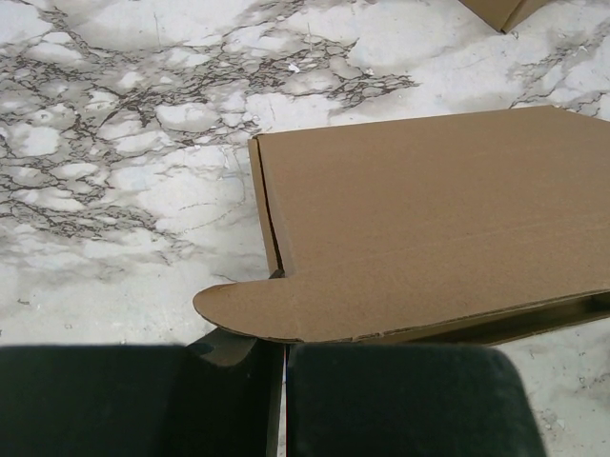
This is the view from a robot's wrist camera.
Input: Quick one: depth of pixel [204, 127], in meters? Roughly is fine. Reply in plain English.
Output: From the viewpoint of this photo, pixel [204, 127] is 0.24 m away.
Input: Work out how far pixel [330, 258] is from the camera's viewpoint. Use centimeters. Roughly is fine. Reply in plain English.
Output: The estimated depth of pixel [330, 258] from the camera is 12 cm.
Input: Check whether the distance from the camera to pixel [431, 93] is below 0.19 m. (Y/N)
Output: N
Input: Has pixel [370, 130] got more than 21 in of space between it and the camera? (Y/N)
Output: N
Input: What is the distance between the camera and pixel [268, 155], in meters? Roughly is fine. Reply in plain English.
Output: Pixel [268, 155] is at a depth of 0.20 m.
